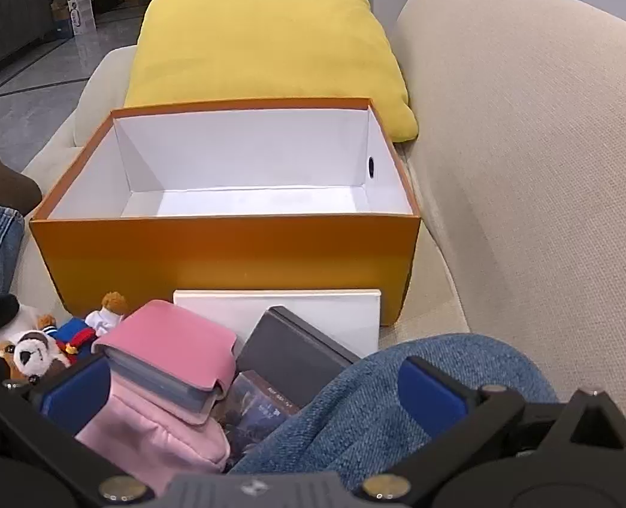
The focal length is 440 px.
The distance between the lens and the spot at column 185, row 140 is 46.2 cm.
In camera coordinates, the spot at column 469, row 185 has a depth of 44.5 cm.
From the look of it, the spot at column 261, row 277 is 32.7 cm from the camera.
